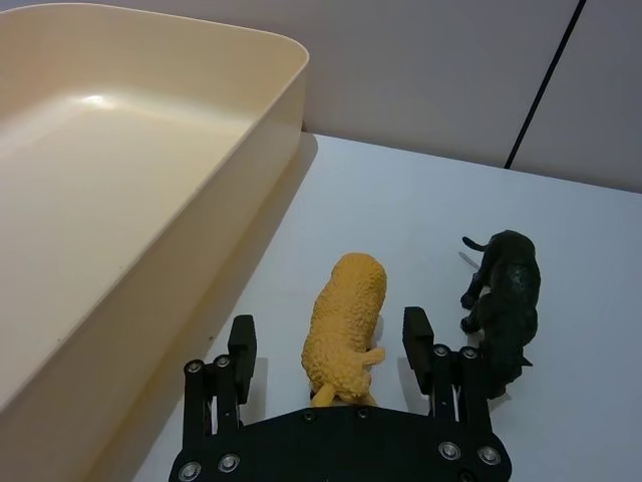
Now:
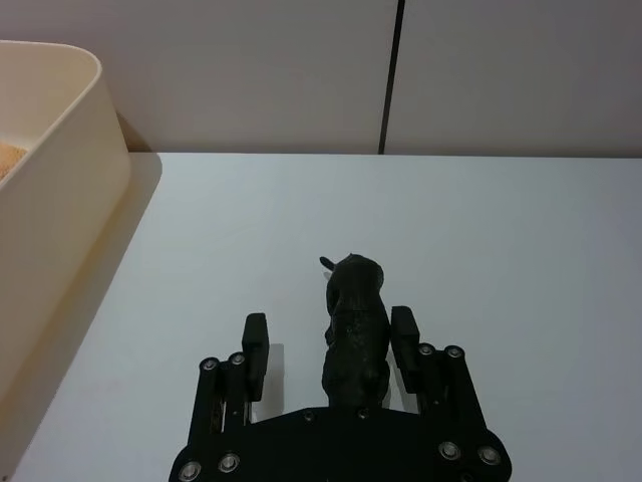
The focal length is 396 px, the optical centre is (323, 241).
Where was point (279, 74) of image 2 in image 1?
[434, 87]
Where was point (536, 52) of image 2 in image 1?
out of view
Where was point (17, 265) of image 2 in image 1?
[241, 187]
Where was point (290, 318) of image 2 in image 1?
[427, 282]
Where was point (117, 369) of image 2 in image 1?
[286, 289]
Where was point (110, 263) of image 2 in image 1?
[278, 211]
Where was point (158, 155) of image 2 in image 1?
[314, 136]
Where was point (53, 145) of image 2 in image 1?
[278, 105]
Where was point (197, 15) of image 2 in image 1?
[383, 28]
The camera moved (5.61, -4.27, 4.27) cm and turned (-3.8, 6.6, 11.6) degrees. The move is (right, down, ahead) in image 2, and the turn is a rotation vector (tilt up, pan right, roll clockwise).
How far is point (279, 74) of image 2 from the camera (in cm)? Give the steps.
Match in image 1: (434, 87)
Lens distortion: small
Without the rotation = (434, 87) rotated by (3.8, -6.6, -11.6) degrees = (353, 45)
Parallax in x = 353 - 279 = 74 px
Pixels from centre = 353 - 323 = 30 px
Depth = (focal length * move right - pixels from centre * move ahead) / parallax = (396 * 5.61 - 30 * 4.27) / 74 = (2221.56 - 128.1) / 74 = 2093.46 / 74 = 28.3 cm
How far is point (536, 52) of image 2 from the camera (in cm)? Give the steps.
Match in image 1: out of view, so can't triangulate
Estimated depth ≈ 26.3 cm
